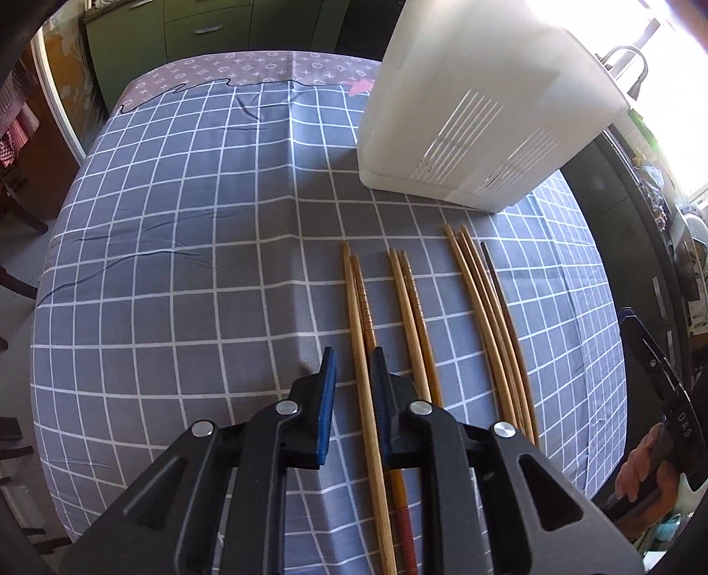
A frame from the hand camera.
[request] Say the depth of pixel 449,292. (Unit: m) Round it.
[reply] 0.17 m.
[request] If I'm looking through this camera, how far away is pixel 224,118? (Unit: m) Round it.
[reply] 0.17 m.
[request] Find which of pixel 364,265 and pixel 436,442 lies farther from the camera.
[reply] Pixel 364,265.
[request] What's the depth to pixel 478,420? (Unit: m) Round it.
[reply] 0.14 m.
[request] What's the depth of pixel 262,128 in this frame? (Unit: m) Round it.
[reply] 0.18 m.
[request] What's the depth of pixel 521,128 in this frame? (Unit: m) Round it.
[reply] 0.11 m.
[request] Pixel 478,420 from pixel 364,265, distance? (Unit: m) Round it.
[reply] 0.12 m.
